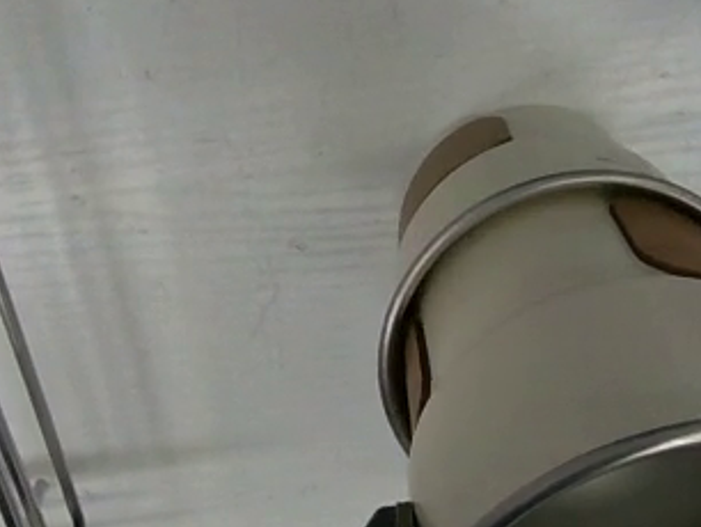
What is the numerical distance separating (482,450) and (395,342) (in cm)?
6.0

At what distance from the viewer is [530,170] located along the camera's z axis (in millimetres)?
173

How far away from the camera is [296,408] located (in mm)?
274

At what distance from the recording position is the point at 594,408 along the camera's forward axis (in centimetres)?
10.7

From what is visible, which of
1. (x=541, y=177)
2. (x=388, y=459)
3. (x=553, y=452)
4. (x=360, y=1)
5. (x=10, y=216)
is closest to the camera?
(x=553, y=452)

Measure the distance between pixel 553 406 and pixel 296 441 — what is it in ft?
0.58

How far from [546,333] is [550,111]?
0.392 ft

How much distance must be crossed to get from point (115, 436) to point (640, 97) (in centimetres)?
18.2

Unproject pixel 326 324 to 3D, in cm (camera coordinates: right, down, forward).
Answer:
(-0.7, 1.8, 26.3)

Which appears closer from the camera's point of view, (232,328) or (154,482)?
(232,328)

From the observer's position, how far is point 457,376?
135 mm

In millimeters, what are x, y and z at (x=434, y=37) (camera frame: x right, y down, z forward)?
(21, -56, 231)

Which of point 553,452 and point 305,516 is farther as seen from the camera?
point 305,516

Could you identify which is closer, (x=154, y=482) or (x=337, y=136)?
(x=337, y=136)

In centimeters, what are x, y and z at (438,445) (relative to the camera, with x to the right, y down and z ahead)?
(1.3, 2.6, 12.7)

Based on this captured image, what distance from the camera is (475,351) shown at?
135 millimetres

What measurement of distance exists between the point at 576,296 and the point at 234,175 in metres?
0.14

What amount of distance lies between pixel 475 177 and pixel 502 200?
1.01 inches

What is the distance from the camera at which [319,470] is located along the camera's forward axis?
0.927 feet

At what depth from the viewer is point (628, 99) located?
235 mm

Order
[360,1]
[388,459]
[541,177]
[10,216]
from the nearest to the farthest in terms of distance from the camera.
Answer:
[541,177] → [360,1] → [10,216] → [388,459]

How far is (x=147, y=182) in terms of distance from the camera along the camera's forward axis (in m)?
0.25

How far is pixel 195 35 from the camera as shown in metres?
0.23
